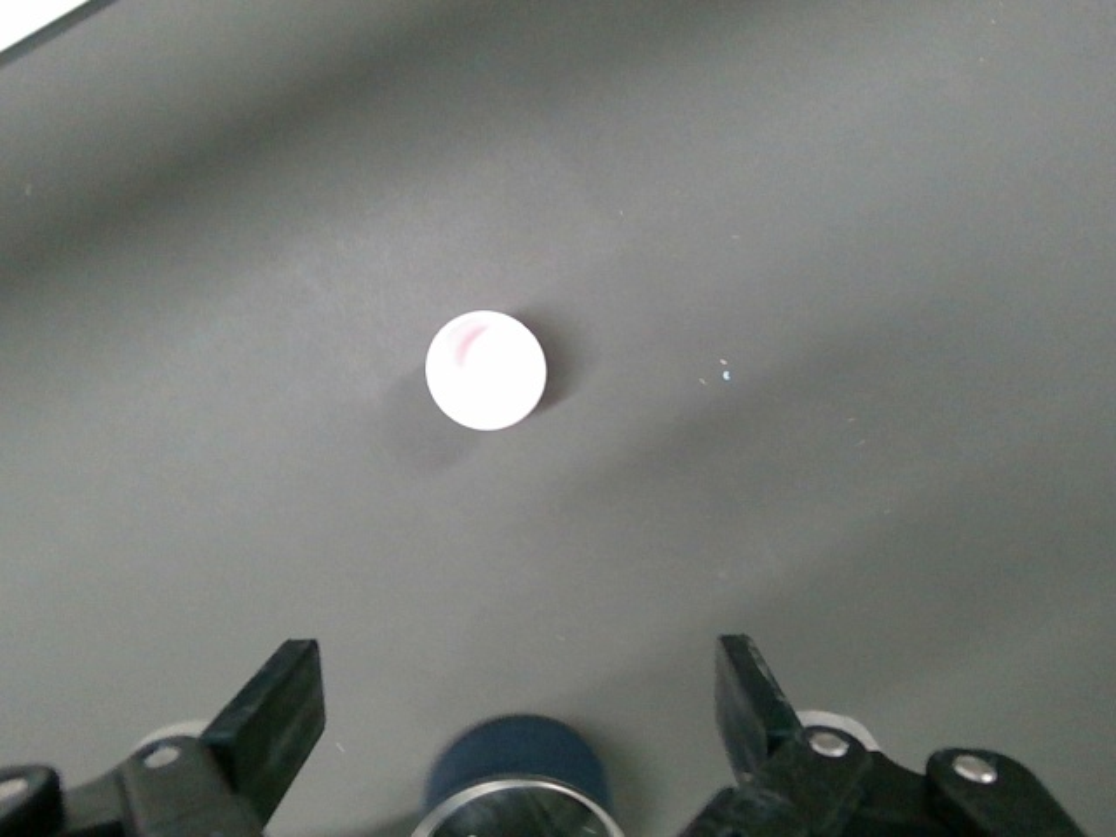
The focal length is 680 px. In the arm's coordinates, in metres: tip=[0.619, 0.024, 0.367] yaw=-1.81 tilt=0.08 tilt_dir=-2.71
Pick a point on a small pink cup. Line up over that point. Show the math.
Small pink cup: pixel (485, 370)
Spot straight below the gripper: (527, 434)
Offset right in the image ≈ -0.030 m
Offset up in the image ≈ 0.051 m
Image right, in the arm's axes = (cos(yaw), sin(yaw)) = (cos(-1.81), sin(-1.81)) = (-0.237, -0.972)
Image up, in the arm's axes = (-sin(yaw), cos(yaw)) = (0.972, -0.237)
Move = offset right × image right + offset up × image up = -0.030 × (-0.237, -0.972) + 0.051 × (0.972, -0.237) = (0.057, 0.017) m
Target = tip + move = (0.619, 0.024) + (0.057, 0.017) = (0.676, 0.041) m
Length of the move = √(0.057² + 0.017²) = 0.059 m
Lined up before moving (within 0.02 m)? 0.059 ≥ 0.02, so no
